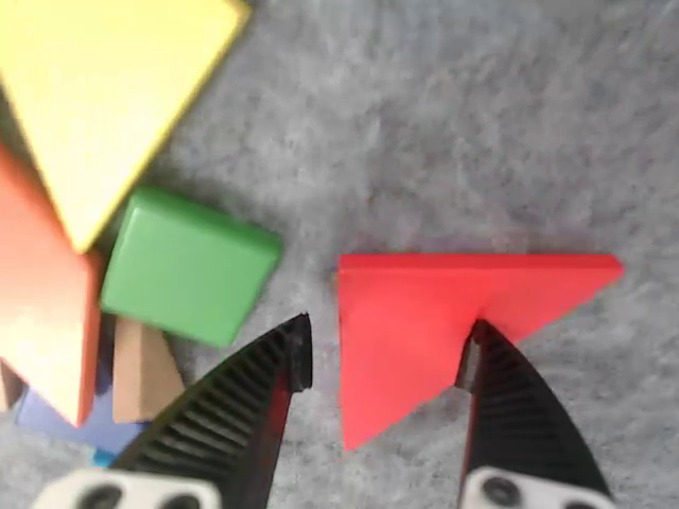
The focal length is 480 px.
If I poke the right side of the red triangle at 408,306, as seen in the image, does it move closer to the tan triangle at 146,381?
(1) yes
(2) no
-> 1
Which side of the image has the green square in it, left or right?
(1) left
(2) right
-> 1
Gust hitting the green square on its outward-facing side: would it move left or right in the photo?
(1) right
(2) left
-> 1
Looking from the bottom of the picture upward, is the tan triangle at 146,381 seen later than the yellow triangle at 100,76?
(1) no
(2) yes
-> 1
